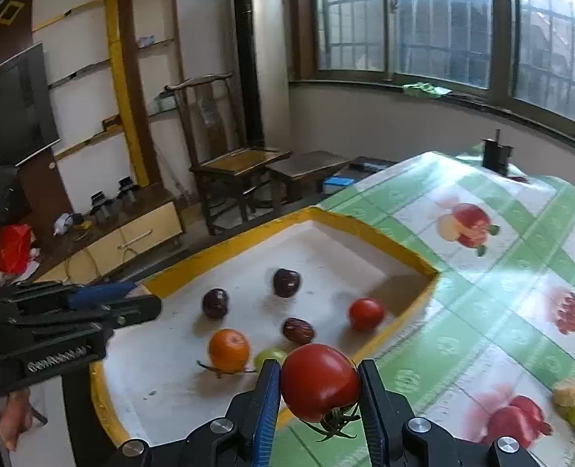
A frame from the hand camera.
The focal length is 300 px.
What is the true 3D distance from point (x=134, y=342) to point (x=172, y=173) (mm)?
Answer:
About 1968 mm.
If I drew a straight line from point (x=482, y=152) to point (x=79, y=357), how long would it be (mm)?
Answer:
About 643 mm.
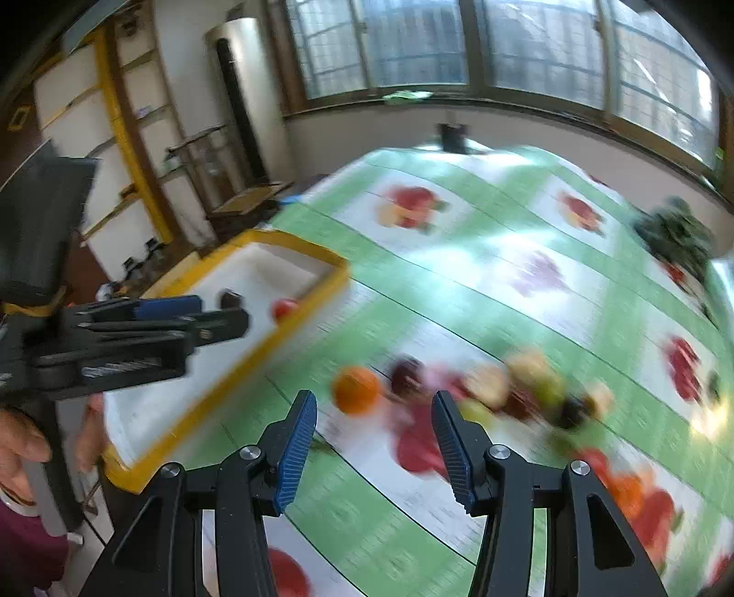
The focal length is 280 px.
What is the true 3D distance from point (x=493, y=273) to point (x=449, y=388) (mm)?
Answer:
About 149 mm.
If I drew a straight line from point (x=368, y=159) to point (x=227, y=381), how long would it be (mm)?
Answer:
About 421 mm.
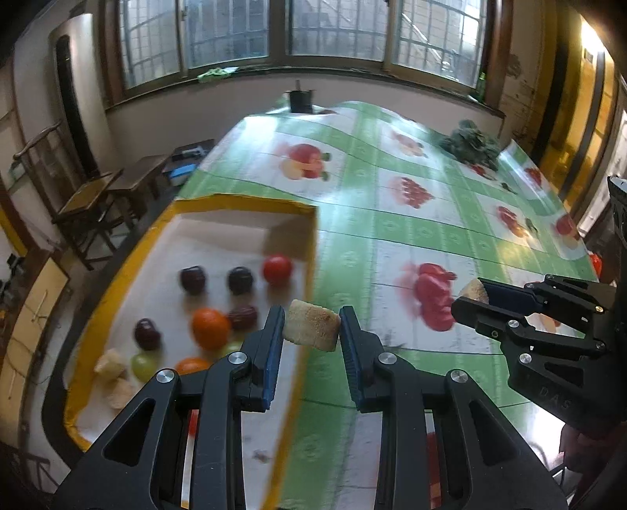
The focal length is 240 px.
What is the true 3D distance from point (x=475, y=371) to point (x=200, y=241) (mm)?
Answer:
About 333 mm.
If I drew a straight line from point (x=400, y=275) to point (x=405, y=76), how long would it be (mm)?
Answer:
About 1385 mm.
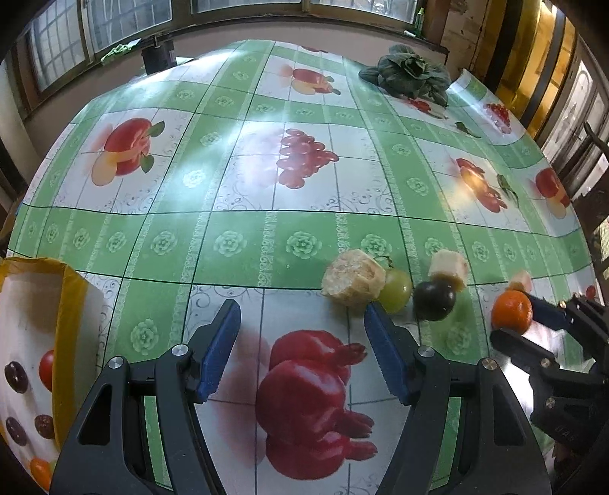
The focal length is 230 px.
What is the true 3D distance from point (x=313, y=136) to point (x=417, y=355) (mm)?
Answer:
About 220 mm.
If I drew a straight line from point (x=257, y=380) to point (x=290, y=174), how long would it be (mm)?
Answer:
About 155 mm.
